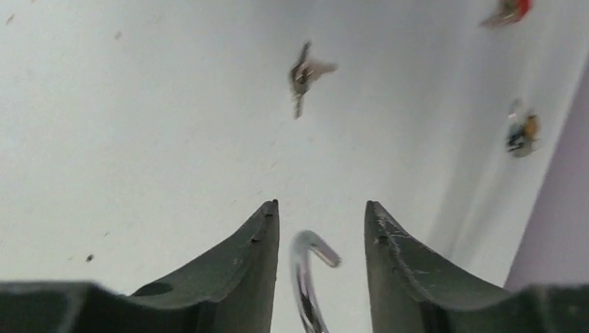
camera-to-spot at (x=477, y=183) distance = 0.541 m
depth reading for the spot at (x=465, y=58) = 0.433 m
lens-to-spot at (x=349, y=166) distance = 0.377 m
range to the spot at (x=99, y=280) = 0.271 m
